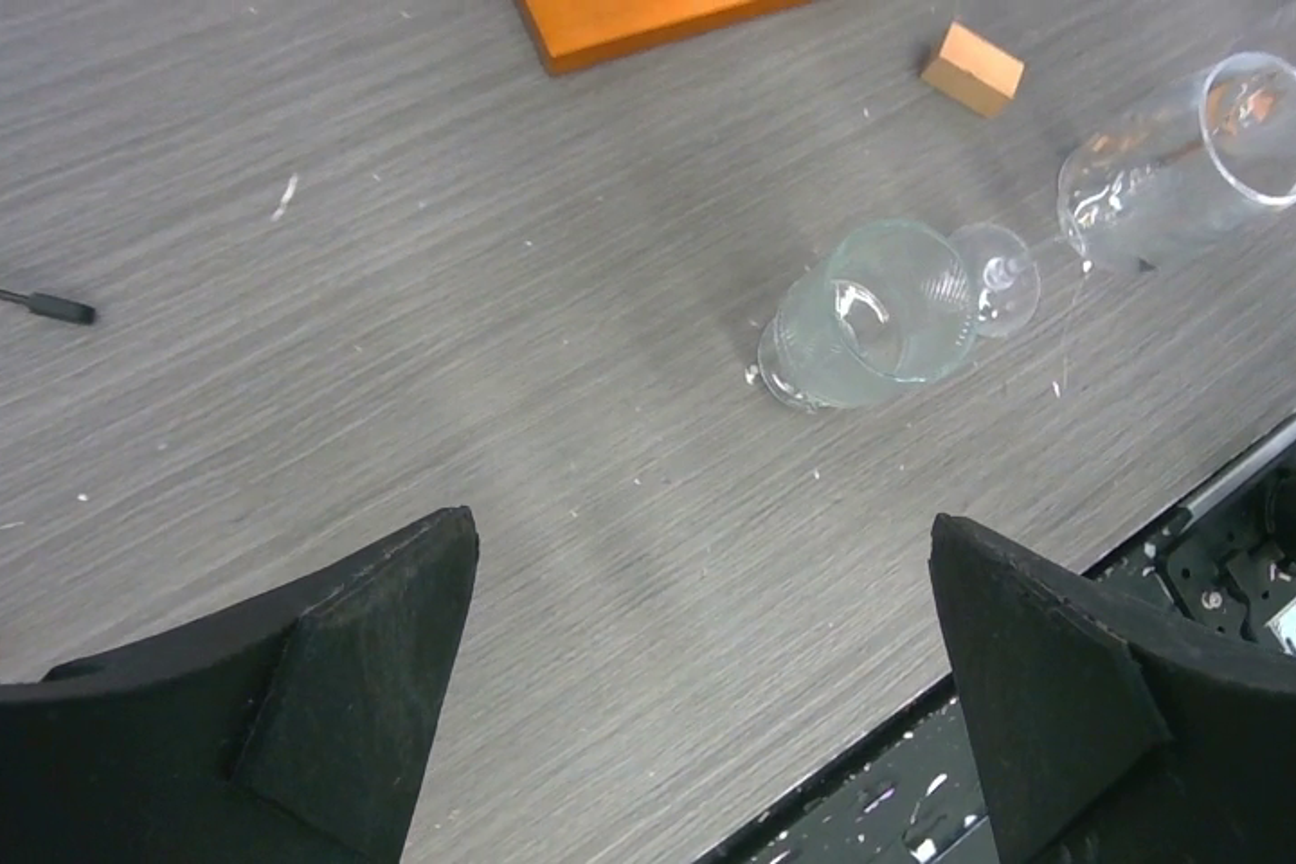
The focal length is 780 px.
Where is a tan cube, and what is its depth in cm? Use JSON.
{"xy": [971, 71], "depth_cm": 43.8}
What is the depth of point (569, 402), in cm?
38.5
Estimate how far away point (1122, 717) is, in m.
0.080
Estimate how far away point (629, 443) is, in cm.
39.0
